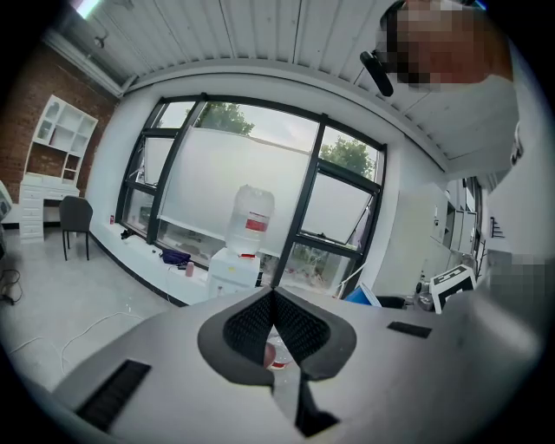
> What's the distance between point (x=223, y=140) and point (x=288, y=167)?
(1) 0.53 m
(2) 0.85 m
(2) 0.85 m
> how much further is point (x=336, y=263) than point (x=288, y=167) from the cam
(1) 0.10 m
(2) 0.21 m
(2) 0.21 m
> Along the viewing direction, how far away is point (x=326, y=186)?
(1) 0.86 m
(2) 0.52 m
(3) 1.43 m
(3) 1.43 m
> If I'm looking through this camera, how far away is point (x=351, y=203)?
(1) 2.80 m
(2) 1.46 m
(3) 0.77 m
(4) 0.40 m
(2) 1.46 m
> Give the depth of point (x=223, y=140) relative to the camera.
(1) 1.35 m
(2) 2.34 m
(1) 1.35 m
